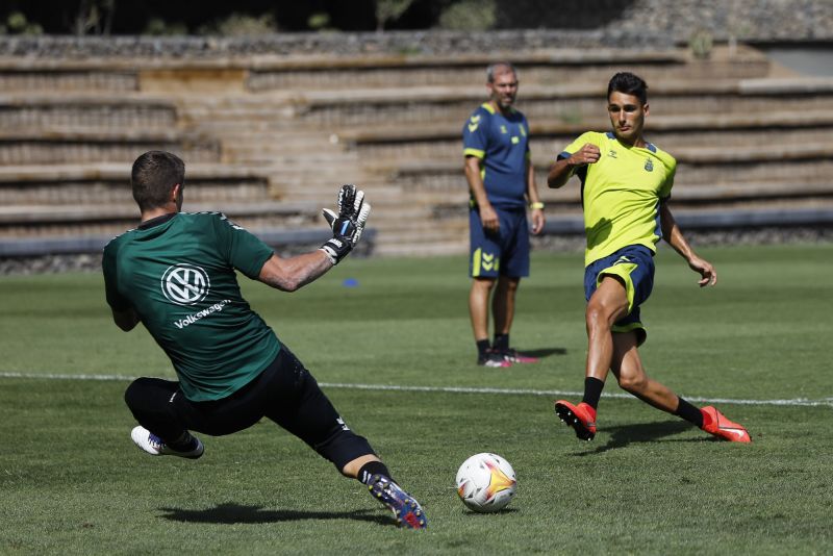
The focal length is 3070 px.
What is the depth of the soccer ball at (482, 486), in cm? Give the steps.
Opposite edges: (455, 482), (517, 482)
Actual size ≈ 27.2 cm
Size in pixels = 517 − 455 = 62 px
Depth = focal length × actual size ÷ size in pixels = 3070 × 27.2 ÷ 62 = 1346.8 cm
